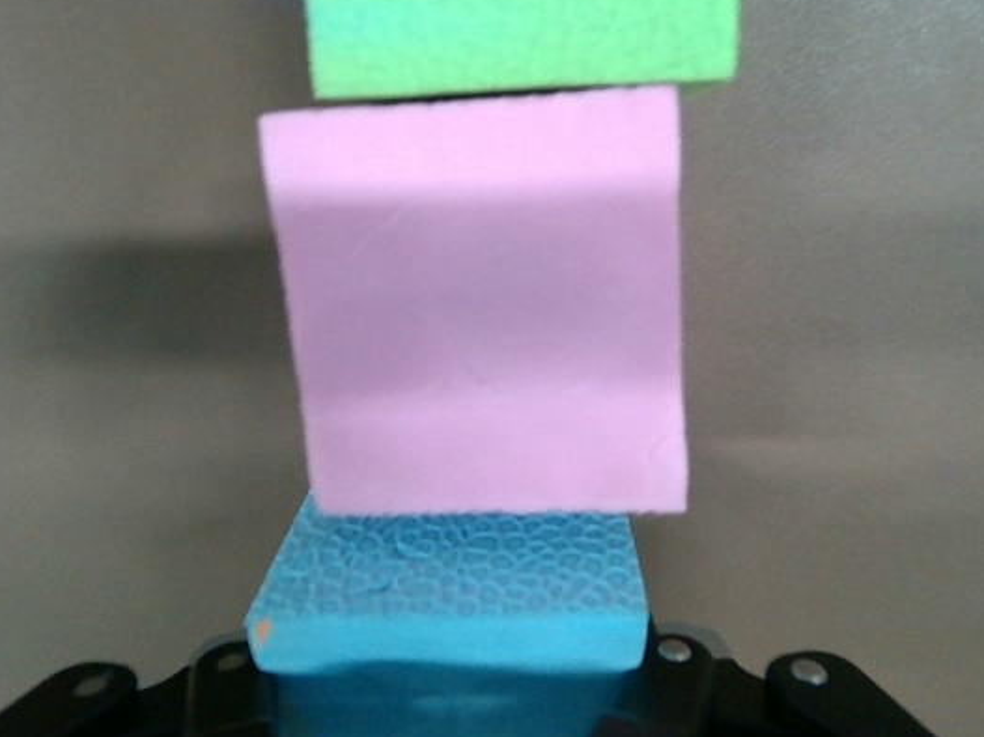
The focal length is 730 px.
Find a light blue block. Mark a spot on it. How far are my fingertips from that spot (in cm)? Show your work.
Where the fingertips would meet: at (474, 581), depth ≈ 16.4 cm
Light blue block: at (450, 599), depth ≈ 10.5 cm
Forward = object depth - fingertip depth = 10.5 - 16.4 = -5.9 cm
Right of the fingertips ≈ 0.0 cm
Down from the fingertips ≈ -1.9 cm
Distance = √(forward² + right² + down²) = √((-5.9)² + 0.0² + (-1.9)²) = 6.2 cm
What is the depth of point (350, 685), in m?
0.10
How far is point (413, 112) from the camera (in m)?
0.09
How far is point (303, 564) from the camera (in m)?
0.11
